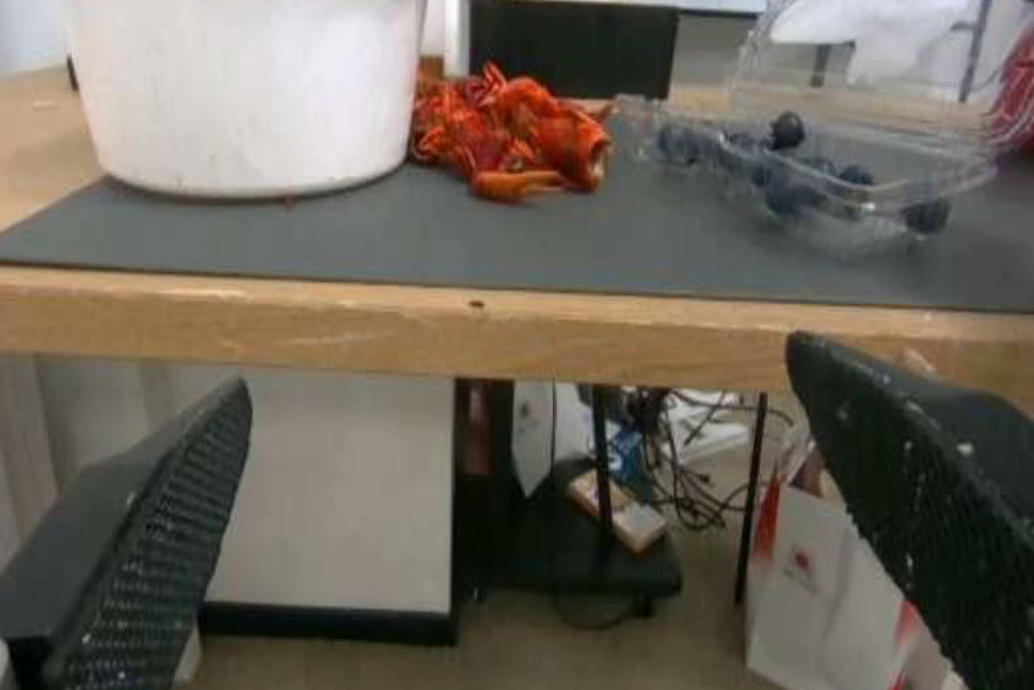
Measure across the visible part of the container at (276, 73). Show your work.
Real size ≈ 17.9 cm
Endpoints: (75, 68), (414, 77)
Apparent size = sqrt((414 - 75)^2 + (77 - 68)^2) = 339 px
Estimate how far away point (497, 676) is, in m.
1.117
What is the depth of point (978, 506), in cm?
7.5
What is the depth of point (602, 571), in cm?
120.3
